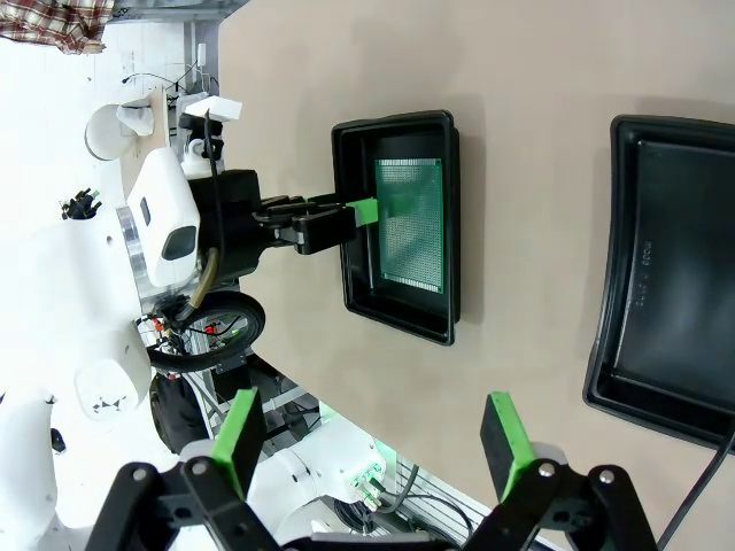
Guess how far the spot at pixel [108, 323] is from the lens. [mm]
231 millimeters
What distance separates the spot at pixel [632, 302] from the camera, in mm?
235 millimeters
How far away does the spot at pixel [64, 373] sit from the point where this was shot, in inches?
8.3 inches
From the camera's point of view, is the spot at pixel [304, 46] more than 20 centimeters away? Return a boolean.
true
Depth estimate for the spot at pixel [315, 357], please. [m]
0.577 meters
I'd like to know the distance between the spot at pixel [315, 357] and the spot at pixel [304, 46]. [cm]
41.2 centimeters
